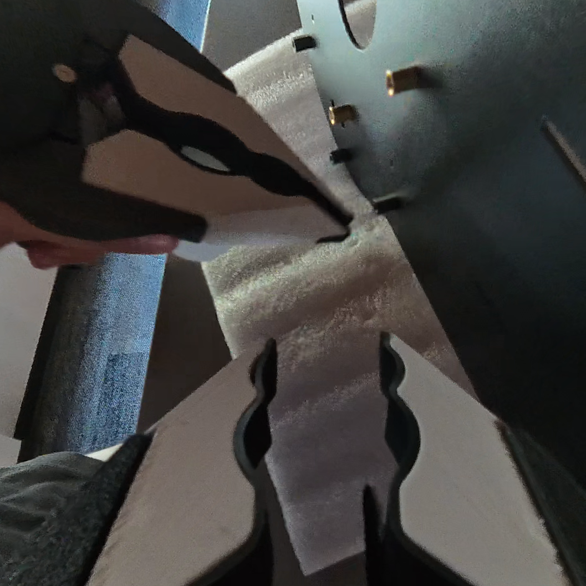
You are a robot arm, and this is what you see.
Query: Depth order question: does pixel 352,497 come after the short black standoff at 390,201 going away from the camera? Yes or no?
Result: No
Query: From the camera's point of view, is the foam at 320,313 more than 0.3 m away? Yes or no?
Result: No
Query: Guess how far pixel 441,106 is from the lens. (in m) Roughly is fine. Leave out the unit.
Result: 0.14
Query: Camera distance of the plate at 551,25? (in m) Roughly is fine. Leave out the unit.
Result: 0.09
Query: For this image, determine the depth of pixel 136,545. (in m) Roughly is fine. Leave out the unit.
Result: 0.07
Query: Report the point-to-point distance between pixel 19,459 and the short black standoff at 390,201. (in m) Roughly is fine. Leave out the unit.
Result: 1.77
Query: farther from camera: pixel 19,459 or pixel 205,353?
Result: pixel 19,459
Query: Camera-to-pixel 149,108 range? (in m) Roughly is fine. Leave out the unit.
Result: 0.18
